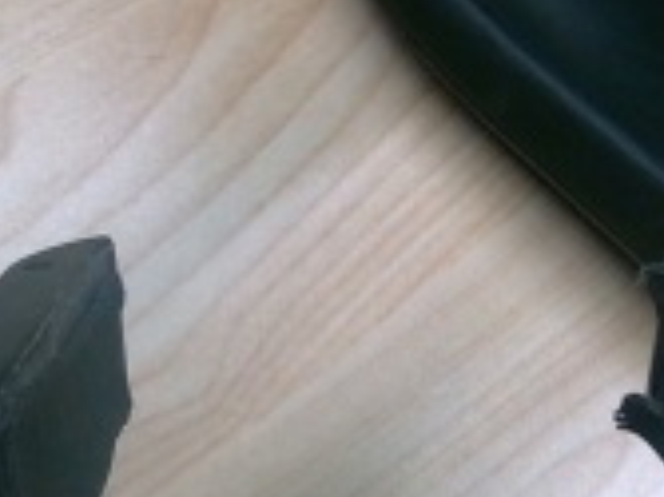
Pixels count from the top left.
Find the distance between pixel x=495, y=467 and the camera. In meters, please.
approximately 0.160 m
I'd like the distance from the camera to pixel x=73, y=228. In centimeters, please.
approximately 16.9 cm
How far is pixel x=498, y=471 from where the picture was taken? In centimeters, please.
approximately 16.0 cm
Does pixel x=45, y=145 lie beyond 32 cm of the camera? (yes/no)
no
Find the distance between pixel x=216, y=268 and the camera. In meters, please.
approximately 0.169 m
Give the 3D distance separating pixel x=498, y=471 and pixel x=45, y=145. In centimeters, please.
approximately 10.9 cm
